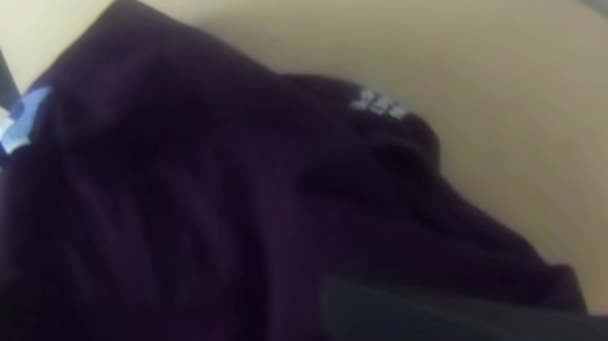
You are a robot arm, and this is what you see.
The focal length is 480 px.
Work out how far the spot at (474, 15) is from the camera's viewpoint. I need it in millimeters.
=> approximately 286 mm
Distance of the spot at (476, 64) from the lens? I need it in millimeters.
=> approximately 268 mm
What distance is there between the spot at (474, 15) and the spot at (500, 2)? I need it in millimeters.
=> approximately 28 mm
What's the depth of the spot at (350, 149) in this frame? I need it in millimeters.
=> approximately 189 mm
